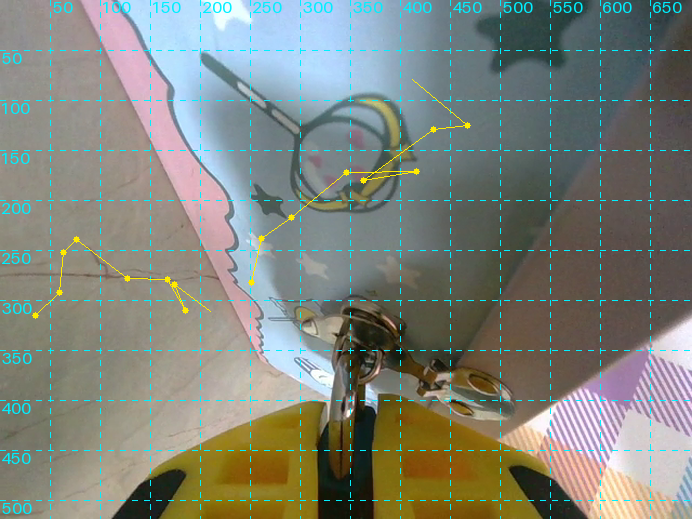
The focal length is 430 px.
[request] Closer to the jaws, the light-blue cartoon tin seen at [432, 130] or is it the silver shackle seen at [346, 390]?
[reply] the silver shackle
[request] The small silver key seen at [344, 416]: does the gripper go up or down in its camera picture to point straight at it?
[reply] up
